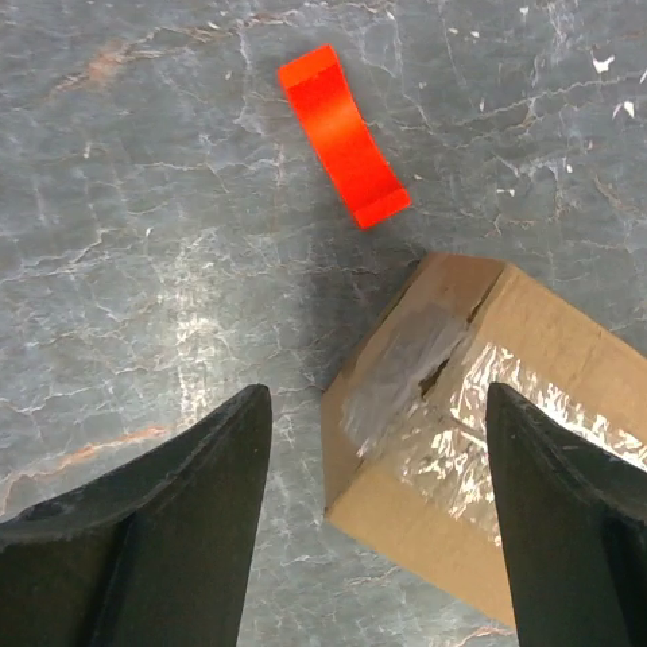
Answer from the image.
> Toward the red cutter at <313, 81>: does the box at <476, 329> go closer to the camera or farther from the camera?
farther
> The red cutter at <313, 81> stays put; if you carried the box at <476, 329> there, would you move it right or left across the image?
left
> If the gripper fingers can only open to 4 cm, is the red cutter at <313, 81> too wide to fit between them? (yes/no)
no
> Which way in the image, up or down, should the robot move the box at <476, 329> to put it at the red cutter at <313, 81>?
up
